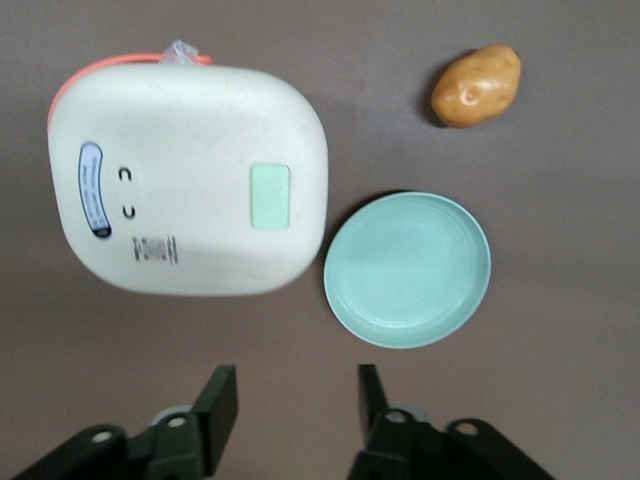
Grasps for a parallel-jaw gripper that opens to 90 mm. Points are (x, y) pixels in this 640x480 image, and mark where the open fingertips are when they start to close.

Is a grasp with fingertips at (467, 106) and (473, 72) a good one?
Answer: No

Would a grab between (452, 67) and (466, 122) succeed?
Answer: No

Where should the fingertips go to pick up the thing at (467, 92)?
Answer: [[455, 49], [488, 128]]

